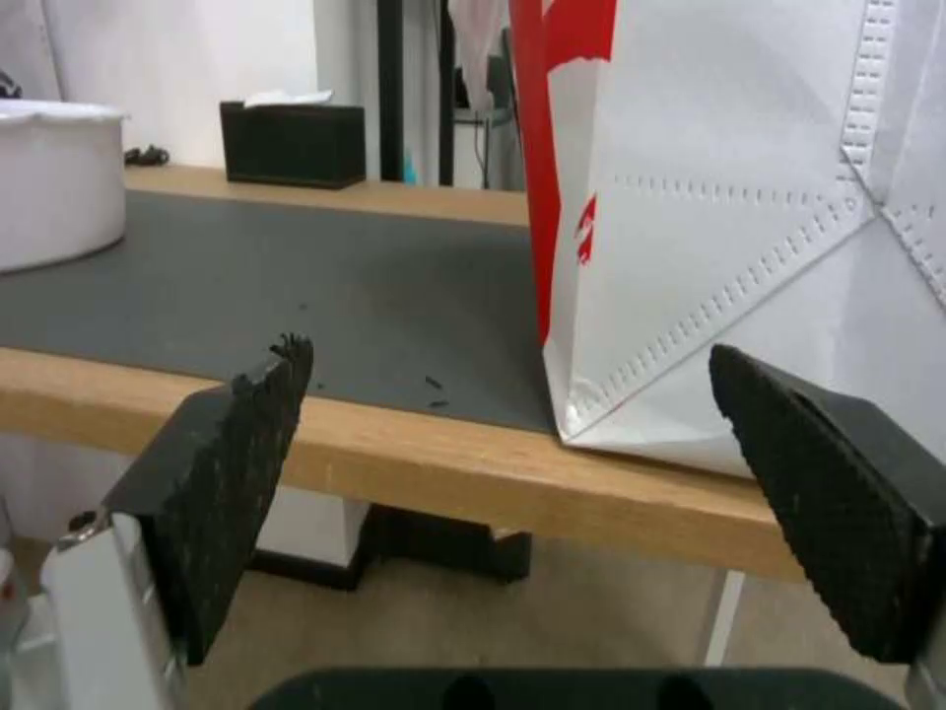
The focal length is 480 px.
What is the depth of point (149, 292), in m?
0.41
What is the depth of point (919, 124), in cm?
18.0
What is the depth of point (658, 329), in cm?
22.6
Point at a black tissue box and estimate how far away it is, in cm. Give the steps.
Location: (310, 146)
Edge pixels: (224, 142), (365, 148)
Apparent size = √((365 - 224)² + (148 - 142)²) = 141 px
Actual size ≈ 23.0 cm
Distance = focal length · actual size / apparent size = 480 · 23.0 / 141 = 78.3 cm
